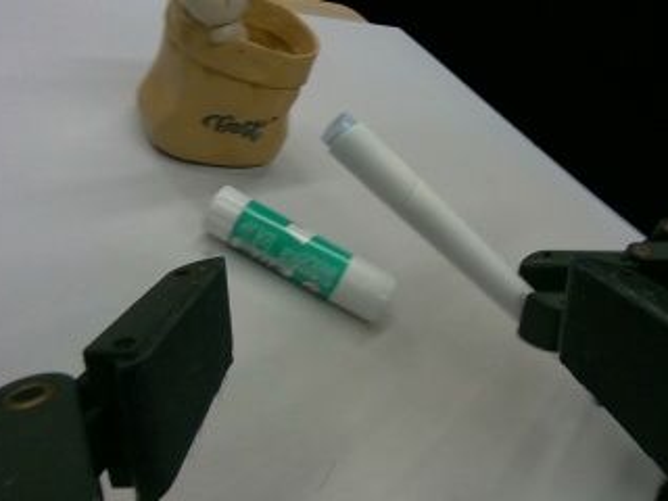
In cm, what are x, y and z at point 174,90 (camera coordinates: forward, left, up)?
(23.3, 8.0, 8.1)

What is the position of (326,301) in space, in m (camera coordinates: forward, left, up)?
(0.233, 0.003, -0.026)

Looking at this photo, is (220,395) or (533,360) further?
(533,360)

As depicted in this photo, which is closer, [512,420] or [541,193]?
[512,420]

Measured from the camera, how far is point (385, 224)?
11.73 inches

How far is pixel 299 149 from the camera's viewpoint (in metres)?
0.318

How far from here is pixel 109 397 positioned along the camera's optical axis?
67 millimetres

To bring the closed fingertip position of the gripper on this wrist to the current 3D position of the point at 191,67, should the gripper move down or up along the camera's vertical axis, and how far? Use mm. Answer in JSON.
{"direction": "up", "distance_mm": 96}

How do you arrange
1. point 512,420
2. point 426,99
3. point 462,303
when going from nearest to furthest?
1. point 512,420
2. point 462,303
3. point 426,99

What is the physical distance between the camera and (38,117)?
24.0cm

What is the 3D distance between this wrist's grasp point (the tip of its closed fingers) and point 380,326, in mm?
127

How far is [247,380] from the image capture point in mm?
187

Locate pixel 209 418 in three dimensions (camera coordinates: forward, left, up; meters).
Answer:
(0.171, 0.046, -0.063)

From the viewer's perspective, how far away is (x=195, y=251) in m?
0.221

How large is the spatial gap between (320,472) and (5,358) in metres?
0.117

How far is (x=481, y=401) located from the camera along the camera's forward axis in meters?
0.227

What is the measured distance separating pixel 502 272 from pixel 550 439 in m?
0.128

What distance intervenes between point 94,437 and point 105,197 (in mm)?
181

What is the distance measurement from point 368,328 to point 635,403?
16.1 cm

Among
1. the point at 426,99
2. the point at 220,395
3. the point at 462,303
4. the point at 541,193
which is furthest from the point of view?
the point at 426,99

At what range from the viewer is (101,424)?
0.067 meters

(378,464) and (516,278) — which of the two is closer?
(516,278)

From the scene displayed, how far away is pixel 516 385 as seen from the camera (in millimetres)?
246

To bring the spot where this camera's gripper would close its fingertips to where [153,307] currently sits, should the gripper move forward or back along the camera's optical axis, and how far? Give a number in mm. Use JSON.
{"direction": "back", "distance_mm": 33}

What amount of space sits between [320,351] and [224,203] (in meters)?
0.083

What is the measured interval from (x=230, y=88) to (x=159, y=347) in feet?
0.613

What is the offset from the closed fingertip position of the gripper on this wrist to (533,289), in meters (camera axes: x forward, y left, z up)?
(0.051, -0.057, -0.007)
